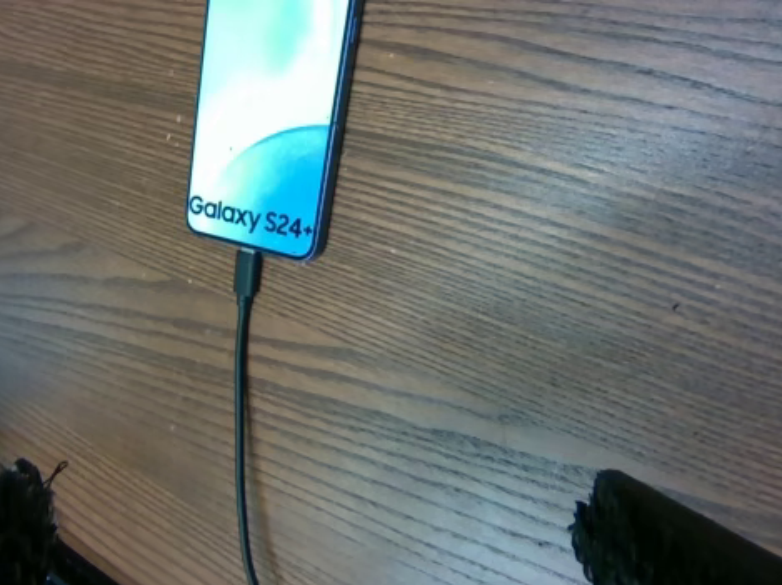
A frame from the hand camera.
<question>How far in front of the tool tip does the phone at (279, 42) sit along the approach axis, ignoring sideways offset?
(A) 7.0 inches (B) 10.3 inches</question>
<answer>(A)</answer>
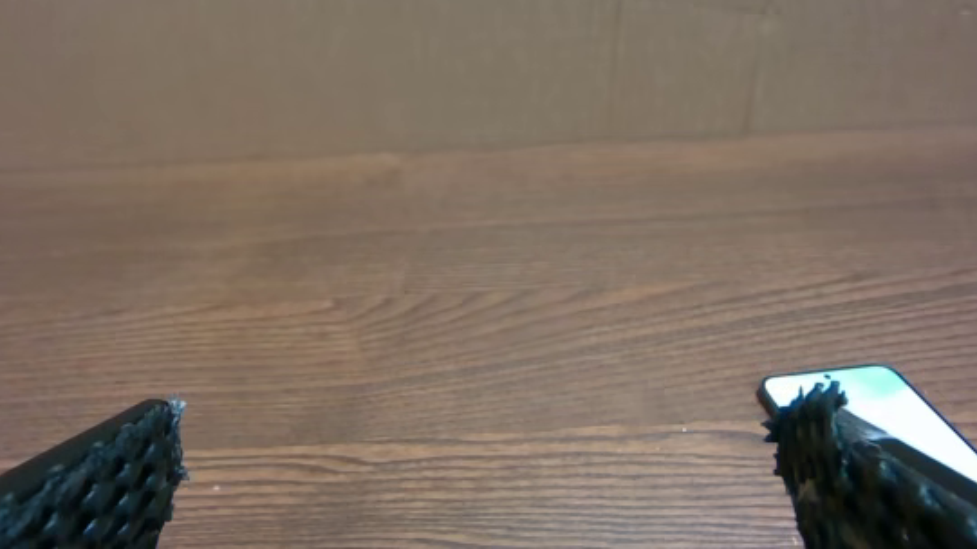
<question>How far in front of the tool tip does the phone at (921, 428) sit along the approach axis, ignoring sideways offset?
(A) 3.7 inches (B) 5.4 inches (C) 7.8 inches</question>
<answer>(B)</answer>
